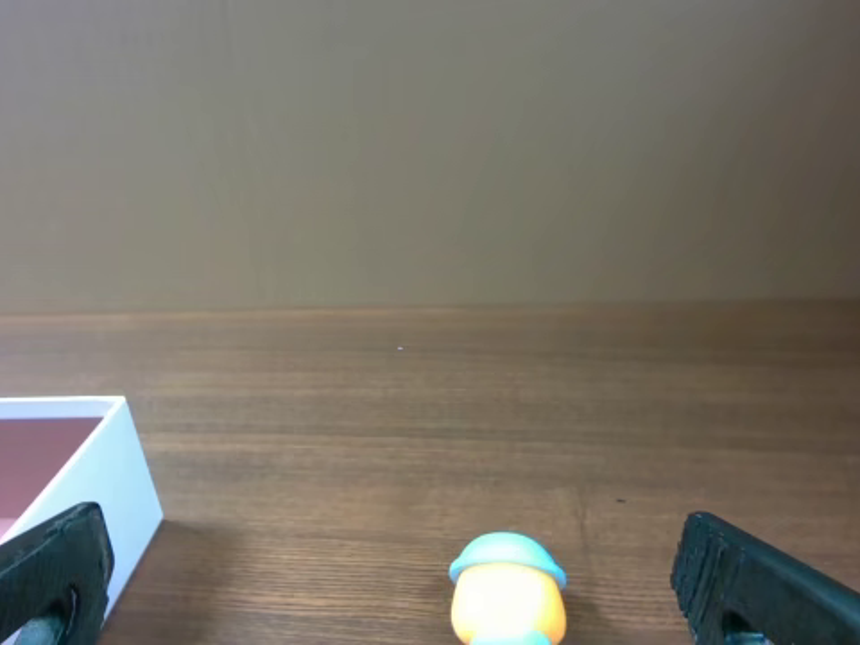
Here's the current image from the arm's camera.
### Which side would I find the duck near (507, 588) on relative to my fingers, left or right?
right

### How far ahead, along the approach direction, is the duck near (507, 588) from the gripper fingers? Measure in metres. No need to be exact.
0.11

